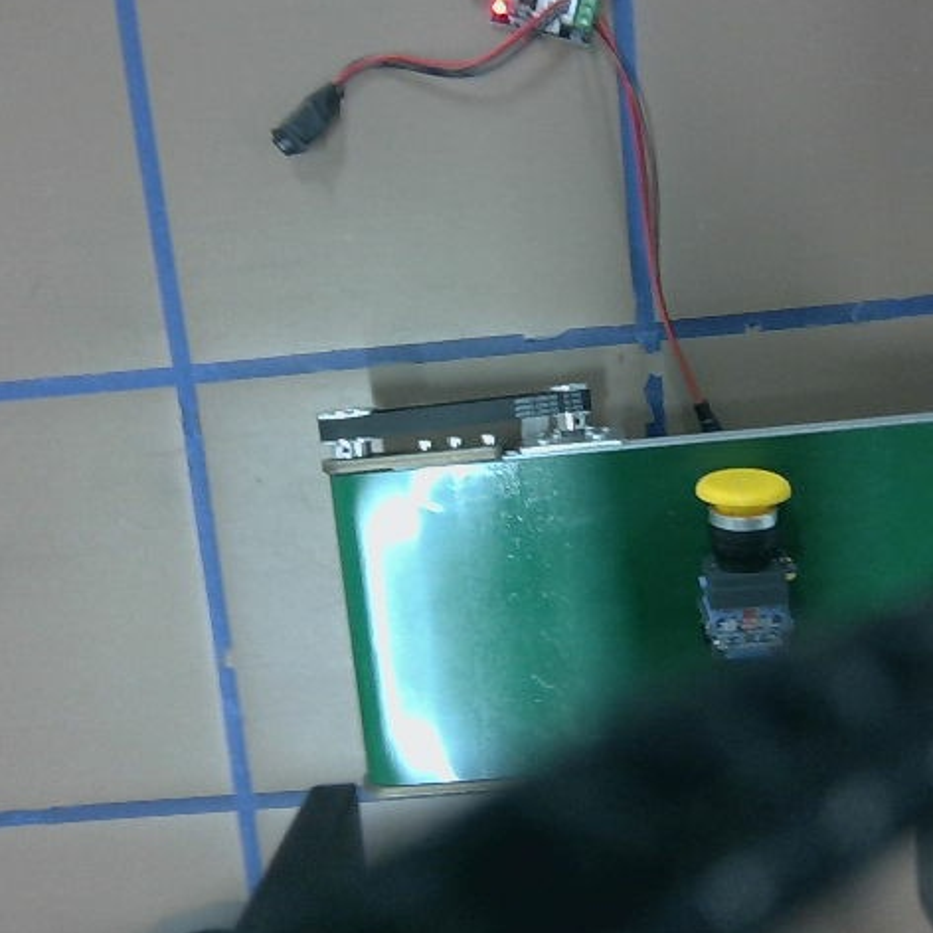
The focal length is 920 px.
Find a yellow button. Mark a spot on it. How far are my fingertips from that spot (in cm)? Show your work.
Where the fingertips would meet: pixel (630, 798), depth ≈ 16.0 cm
Yellow button: pixel (740, 491), depth ≈ 38.6 cm
Forward = object depth - fingertip depth = 38.6 - 16.0 = 22.6 cm
Right of the fingertips ≈ 6.4 cm
Down from the fingertips ≈ -4.9 cm
Total distance = √(forward² + right² + down²) = √(22.6² + 6.4² + (-4.9)²) = 24.0 cm
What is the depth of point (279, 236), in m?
0.462
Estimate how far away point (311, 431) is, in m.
0.478
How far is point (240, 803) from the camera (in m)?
0.511
